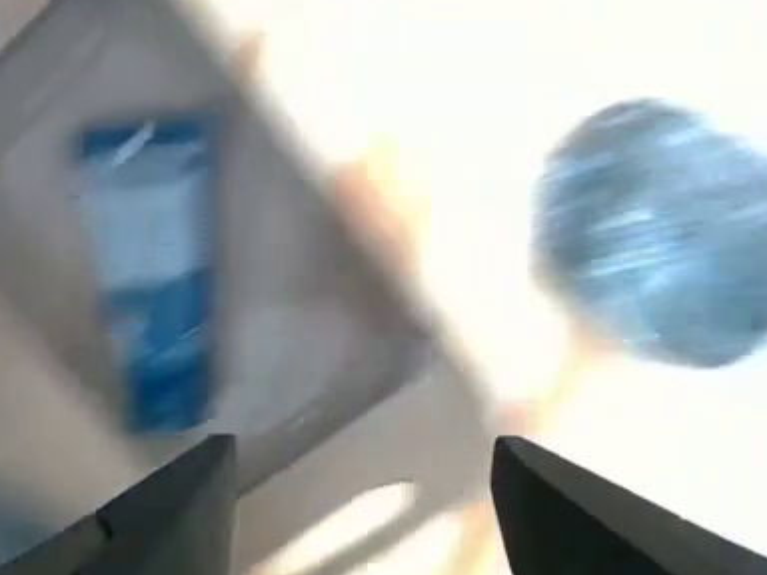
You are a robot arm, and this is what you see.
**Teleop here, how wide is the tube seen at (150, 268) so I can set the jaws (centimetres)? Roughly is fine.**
4 cm.

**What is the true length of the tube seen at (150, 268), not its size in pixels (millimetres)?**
108 mm.

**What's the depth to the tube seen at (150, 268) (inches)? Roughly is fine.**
9 in.

